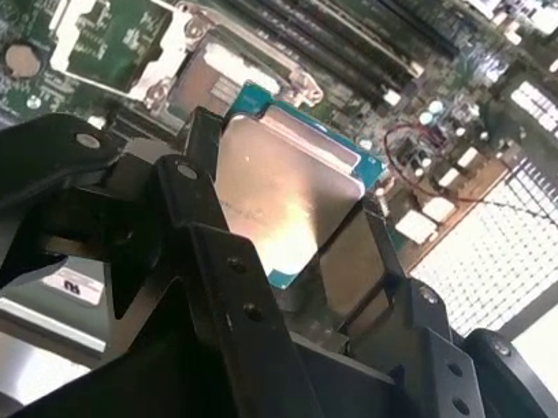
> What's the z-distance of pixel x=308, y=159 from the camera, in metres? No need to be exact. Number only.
0.14
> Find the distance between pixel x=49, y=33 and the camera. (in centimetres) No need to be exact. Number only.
32
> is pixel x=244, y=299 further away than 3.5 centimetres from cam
yes
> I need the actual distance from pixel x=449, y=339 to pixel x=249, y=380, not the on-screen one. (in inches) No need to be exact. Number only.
2
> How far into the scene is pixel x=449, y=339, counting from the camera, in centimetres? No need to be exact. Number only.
11
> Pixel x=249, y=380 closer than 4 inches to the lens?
yes
